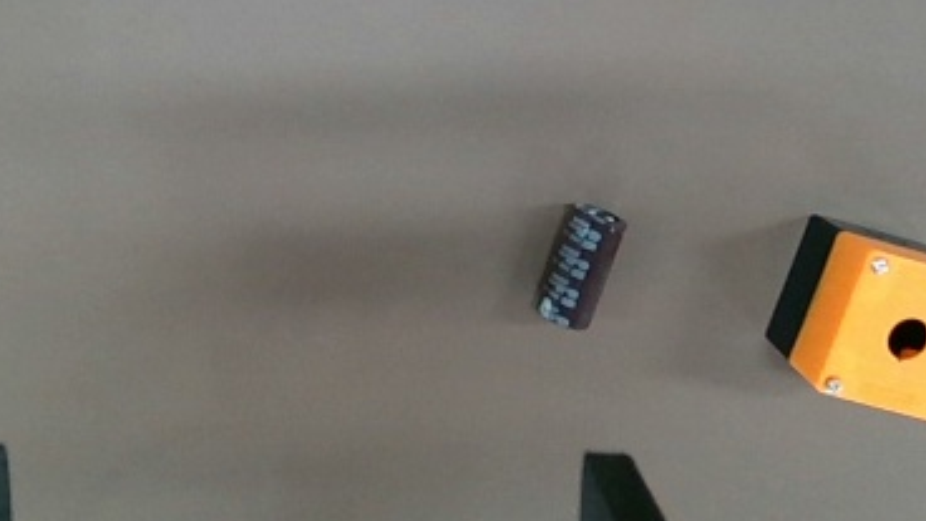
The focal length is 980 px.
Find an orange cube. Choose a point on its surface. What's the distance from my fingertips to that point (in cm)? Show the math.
Where the fingertips would meet: pixel (304, 476), depth ≈ 16.4 cm
Orange cube: pixel (889, 320), depth ≈ 47.4 cm
Forward = object depth − fingertip depth = 47.4 − 16.4 = 31.0 cm
Right of the fingertips ≈ 26.6 cm
Down from the fingertips ≈ 3.8 cm
Straight-line distance = √(forward² + right² + down²) = √(31.0² + 26.6² + 3.8²) = 41.0 cm
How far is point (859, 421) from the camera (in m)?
0.553
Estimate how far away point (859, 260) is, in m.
0.477
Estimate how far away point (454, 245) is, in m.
0.526
